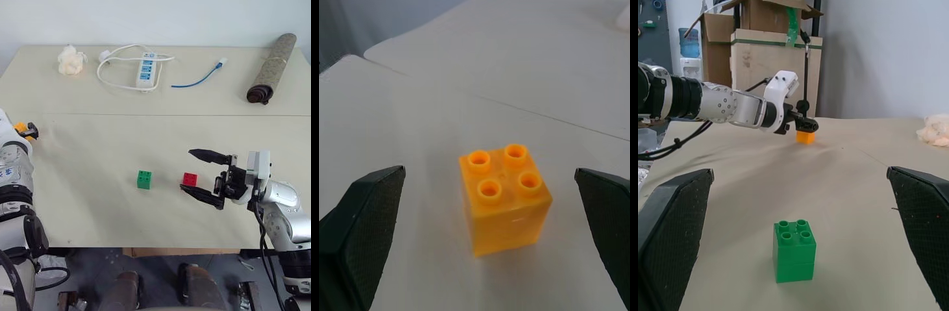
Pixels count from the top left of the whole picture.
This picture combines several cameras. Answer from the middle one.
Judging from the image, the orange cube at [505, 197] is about 1.9 inches long.
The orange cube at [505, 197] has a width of 1.3 inches.
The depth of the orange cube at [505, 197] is 4.2 inches.
